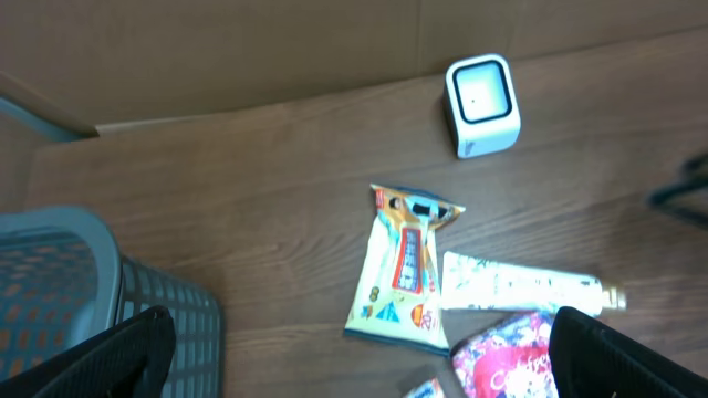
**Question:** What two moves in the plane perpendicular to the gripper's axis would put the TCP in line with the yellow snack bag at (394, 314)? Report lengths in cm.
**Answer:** Right 5.0 cm, then down 26.6 cm

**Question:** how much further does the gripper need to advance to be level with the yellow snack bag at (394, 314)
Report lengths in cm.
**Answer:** About 28.2 cm

